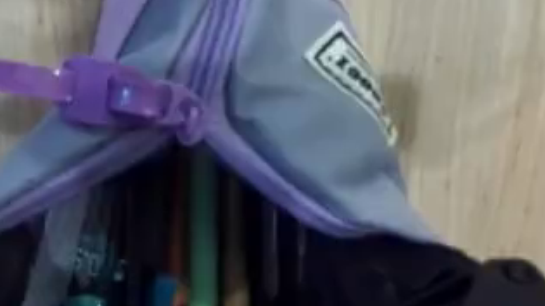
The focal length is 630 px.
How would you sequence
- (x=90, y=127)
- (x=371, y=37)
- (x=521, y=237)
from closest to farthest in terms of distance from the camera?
(x=90, y=127)
(x=371, y=37)
(x=521, y=237)

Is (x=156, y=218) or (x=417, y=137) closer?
(x=156, y=218)

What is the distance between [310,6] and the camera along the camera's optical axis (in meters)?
0.194

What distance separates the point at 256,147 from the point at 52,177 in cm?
5.9

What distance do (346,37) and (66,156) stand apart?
0.091 meters

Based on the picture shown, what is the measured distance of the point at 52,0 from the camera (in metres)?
0.233

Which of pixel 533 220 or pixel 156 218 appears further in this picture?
pixel 533 220

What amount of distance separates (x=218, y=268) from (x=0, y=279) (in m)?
0.074

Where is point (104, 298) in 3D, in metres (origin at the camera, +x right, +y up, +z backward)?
(-0.058, -0.050, -0.212)

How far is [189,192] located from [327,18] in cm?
6.9

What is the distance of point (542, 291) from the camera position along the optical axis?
0.558 feet

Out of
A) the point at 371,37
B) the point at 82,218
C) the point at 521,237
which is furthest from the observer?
the point at 521,237

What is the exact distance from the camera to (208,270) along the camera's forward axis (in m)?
0.212

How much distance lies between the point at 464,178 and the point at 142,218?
0.137 m

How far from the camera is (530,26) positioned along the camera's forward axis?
0.271 meters

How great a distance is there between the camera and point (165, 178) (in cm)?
20.6

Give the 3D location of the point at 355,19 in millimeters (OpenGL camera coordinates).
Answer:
(31, 51, -257)

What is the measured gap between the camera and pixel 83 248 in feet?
0.686

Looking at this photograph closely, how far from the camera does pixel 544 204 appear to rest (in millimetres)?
283

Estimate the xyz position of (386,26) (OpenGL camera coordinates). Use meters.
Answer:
(0.043, 0.049, -0.260)

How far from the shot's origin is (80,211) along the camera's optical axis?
8.16 inches

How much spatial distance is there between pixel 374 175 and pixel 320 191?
0.018m
